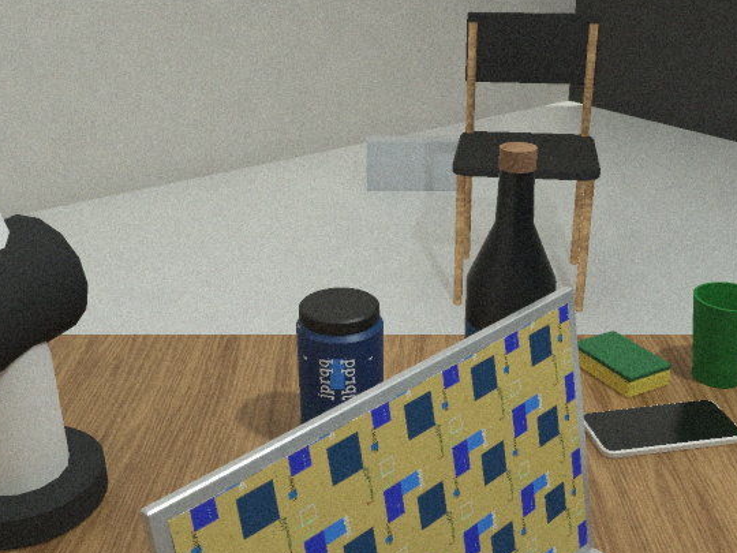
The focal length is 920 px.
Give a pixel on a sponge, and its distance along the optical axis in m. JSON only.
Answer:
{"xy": [623, 363], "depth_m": 0.964}

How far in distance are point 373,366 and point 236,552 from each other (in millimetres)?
375

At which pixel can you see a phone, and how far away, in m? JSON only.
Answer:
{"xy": [661, 429], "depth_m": 0.882}

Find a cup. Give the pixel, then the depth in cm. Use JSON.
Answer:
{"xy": [725, 332], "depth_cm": 93.0}

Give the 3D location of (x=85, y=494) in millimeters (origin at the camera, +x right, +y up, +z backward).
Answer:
(-238, -184, -774)

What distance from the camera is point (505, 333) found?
2.020 feet

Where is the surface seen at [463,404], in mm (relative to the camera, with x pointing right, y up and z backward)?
(62, -83, -592)

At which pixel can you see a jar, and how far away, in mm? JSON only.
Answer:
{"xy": [337, 348], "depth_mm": 816}

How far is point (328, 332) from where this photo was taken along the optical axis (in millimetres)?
814

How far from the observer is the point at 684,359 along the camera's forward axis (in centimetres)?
102.2

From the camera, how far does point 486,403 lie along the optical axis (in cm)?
60.9

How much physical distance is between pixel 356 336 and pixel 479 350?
23.6cm

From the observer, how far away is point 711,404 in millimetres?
920

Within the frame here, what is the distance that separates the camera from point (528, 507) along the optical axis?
0.66 metres

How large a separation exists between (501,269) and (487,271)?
12 mm

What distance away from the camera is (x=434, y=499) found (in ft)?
1.91

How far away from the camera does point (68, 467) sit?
0.80 meters
